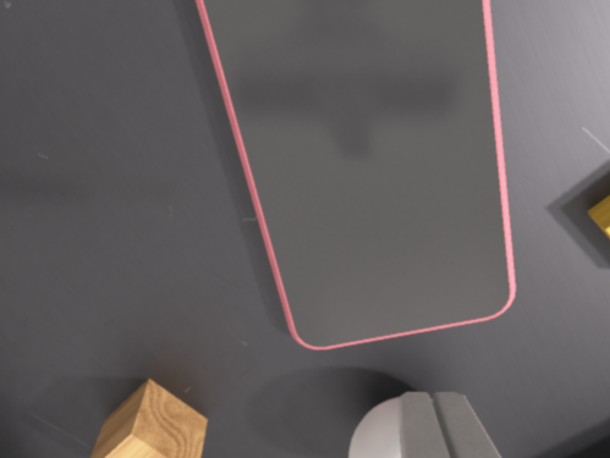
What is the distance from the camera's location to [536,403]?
21.9cm

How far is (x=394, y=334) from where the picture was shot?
196mm

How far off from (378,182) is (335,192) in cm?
1.2

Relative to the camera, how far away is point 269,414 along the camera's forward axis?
220 millimetres

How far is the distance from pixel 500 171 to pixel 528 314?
0.183 ft

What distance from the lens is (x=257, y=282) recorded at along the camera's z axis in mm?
196

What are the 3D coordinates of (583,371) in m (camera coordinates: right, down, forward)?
(0.094, 0.048, 0.213)

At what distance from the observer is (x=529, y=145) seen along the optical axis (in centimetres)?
17.8

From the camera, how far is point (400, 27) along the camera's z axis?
0.156 meters

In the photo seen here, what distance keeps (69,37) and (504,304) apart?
14.7 centimetres

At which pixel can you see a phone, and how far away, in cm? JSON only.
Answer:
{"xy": [364, 128], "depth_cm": 16.7}

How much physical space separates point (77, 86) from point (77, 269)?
2.32 inches

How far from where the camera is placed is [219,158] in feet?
0.585

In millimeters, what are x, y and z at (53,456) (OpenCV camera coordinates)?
(-95, 86, 228)

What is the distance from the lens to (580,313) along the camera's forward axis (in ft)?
0.666
